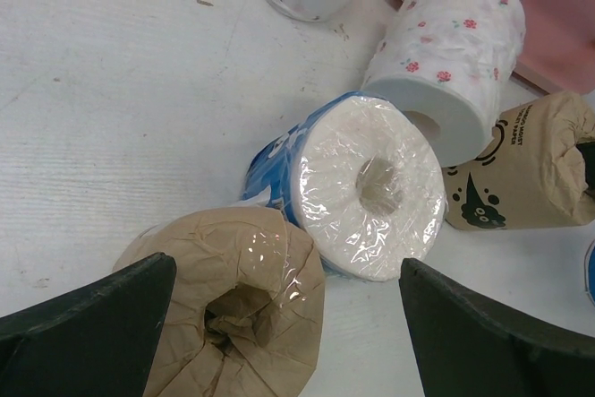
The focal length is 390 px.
Input: What lateral correction lines the TCP up with the white roll at pixel (449, 49)? Roughly is fine.
Output: The left/right gap between the gripper fingers and the white roll at pixel (449, 49) measures 4 inches to the right.
Input: would 3 inches of forward travel leave the gripper short of the white roll at pixel (449, 49)
Output: Yes.
